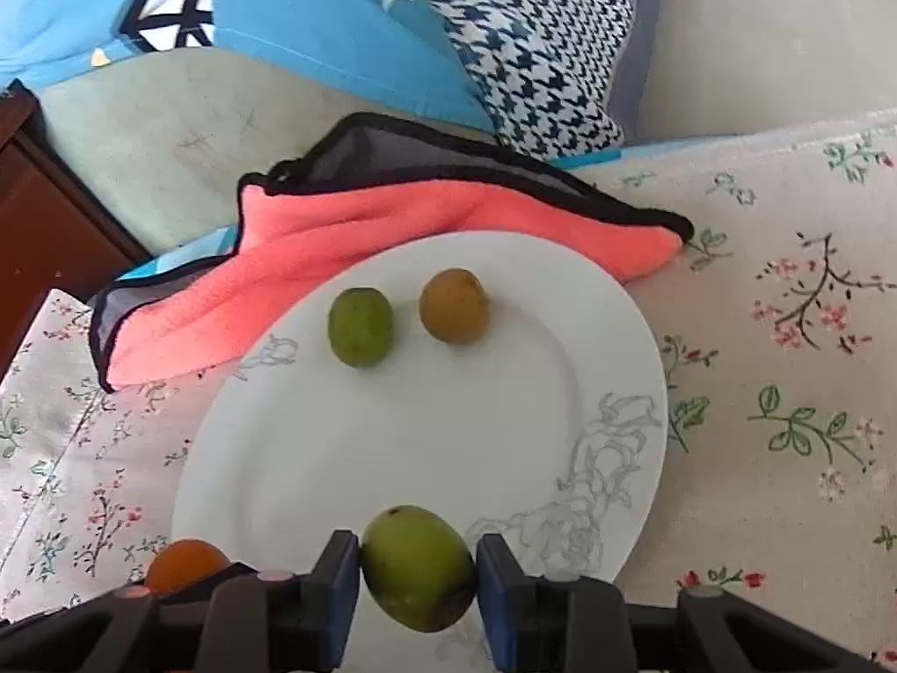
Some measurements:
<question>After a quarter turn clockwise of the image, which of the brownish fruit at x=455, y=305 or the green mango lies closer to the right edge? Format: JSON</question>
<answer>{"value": "the brownish fruit"}</answer>
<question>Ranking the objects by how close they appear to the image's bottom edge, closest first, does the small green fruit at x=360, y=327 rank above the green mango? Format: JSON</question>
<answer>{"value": "no"}</answer>
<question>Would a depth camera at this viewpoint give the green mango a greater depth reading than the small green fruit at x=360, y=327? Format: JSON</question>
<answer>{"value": "no"}</answer>
